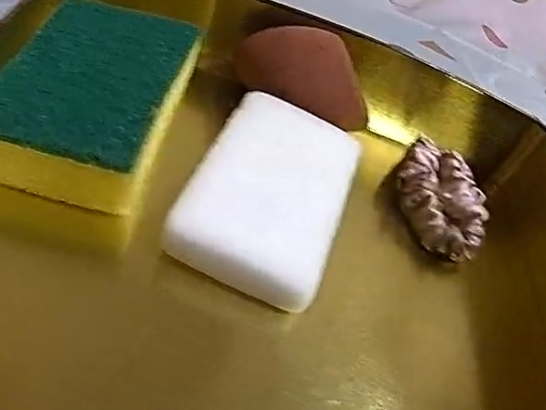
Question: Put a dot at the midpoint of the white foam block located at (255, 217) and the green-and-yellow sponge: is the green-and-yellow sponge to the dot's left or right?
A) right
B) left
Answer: B) left

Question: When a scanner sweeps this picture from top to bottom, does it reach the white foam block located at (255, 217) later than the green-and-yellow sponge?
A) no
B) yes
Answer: B) yes

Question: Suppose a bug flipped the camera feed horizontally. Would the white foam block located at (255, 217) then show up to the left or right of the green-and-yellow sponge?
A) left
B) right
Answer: A) left

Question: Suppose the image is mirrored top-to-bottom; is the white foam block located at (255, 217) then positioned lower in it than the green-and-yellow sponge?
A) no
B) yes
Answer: A) no

